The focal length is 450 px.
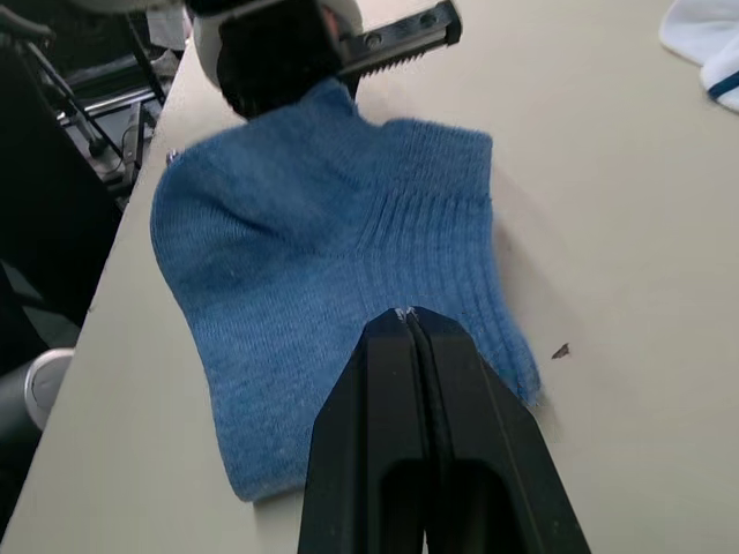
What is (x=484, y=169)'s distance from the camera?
141 mm

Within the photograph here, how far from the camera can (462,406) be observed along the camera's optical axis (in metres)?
0.063

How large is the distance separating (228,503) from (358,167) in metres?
0.107

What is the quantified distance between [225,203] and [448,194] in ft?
0.233

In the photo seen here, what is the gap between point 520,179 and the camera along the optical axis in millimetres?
173

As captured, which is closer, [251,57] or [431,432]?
[431,432]

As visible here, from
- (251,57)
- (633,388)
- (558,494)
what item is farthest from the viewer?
(251,57)

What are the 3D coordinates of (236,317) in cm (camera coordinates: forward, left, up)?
(13.4, 3.9, -1.3)

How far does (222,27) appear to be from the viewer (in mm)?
147

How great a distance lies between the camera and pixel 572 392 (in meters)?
0.112

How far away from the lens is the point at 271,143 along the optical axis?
158 mm

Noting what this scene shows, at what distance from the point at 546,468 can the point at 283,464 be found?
0.239 ft

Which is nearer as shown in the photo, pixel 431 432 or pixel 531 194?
pixel 431 432

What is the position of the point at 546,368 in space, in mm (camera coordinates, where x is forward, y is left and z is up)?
(119, -47, -25)

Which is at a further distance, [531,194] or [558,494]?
[531,194]

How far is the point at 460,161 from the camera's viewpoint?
0.470 ft

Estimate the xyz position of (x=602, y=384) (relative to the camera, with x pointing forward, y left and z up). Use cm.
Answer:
(11.2, -5.9, -2.8)

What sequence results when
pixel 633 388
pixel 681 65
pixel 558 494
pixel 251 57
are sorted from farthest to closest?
pixel 681 65
pixel 251 57
pixel 633 388
pixel 558 494

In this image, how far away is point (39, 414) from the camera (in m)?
0.286

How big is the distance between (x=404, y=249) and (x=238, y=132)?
71 millimetres

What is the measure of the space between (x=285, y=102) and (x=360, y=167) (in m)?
0.041

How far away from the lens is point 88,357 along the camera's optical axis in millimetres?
164
